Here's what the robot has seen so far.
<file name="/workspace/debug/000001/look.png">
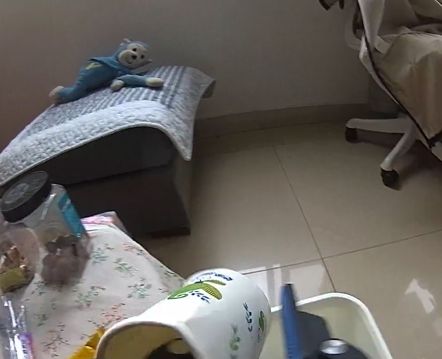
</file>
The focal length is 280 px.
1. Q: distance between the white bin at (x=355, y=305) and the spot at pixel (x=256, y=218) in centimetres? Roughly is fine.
About 53cm.
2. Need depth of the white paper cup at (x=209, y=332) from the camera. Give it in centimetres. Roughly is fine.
About 8cm.
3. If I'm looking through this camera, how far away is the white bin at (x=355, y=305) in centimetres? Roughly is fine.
About 29cm.
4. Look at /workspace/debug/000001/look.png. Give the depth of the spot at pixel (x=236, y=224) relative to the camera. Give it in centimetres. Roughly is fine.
About 81cm.
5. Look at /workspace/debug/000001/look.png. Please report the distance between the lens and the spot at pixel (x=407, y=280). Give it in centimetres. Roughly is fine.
About 55cm.
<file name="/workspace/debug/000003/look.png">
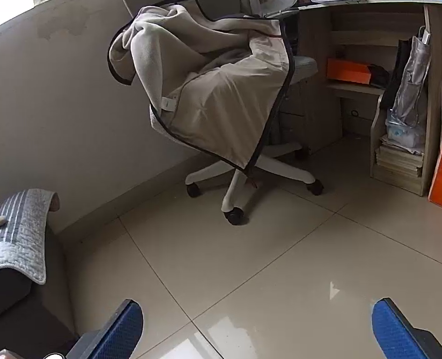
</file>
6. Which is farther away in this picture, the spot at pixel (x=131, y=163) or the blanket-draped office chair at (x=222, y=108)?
The spot at pixel (x=131, y=163).
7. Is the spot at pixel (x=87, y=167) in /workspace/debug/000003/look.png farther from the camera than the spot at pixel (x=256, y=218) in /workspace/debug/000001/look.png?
Yes.
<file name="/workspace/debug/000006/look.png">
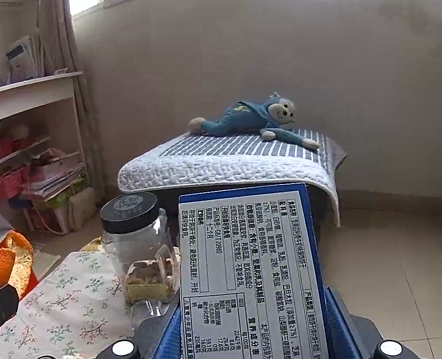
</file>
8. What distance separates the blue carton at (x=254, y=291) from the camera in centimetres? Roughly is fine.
About 10cm.
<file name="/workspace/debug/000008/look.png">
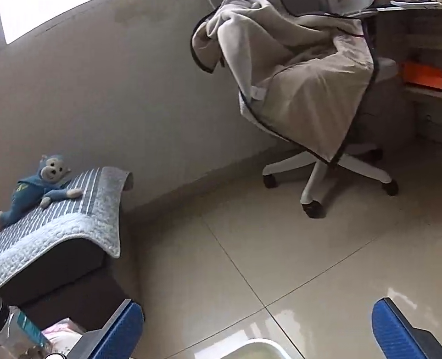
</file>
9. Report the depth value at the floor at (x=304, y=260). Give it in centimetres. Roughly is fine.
About 80cm.
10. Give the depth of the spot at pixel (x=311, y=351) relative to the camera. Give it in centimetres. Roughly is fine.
About 53cm.
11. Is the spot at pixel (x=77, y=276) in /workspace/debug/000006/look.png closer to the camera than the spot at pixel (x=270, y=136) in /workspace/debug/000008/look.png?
Yes.
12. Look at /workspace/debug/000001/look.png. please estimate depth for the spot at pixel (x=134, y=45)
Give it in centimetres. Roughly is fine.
About 83cm.
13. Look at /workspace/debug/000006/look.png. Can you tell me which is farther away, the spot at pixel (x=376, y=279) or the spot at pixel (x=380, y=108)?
The spot at pixel (x=380, y=108).
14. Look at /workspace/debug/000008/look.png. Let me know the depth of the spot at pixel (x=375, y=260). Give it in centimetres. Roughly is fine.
About 70cm.
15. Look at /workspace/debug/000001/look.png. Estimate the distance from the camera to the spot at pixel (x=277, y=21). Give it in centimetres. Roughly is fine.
About 101cm.
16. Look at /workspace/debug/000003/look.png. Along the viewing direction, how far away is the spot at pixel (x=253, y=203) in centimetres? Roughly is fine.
About 109cm.
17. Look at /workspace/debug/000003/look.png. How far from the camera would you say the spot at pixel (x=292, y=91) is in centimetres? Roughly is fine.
About 125cm.
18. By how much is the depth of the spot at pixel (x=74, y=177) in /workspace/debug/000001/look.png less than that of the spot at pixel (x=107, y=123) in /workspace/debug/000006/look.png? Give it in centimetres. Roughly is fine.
75cm.
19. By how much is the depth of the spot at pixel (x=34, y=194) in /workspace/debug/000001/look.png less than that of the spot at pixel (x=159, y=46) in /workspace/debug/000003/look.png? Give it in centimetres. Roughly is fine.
41cm.
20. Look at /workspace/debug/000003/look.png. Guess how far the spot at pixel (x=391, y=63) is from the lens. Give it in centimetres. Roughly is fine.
About 103cm.
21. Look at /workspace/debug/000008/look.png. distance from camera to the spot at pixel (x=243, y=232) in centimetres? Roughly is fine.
About 102cm.
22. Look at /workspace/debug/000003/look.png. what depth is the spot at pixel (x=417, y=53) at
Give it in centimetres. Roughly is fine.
About 64cm.
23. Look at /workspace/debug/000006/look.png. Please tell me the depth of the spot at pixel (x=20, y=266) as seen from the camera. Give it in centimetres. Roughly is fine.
About 15cm.
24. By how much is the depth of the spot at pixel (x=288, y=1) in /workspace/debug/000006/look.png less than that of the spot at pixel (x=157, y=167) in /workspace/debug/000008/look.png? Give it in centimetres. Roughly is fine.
28cm.
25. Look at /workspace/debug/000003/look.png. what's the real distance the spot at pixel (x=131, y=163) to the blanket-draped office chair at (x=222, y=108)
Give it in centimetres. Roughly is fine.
About 68cm.
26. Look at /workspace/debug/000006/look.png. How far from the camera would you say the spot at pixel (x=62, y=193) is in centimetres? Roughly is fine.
About 120cm.
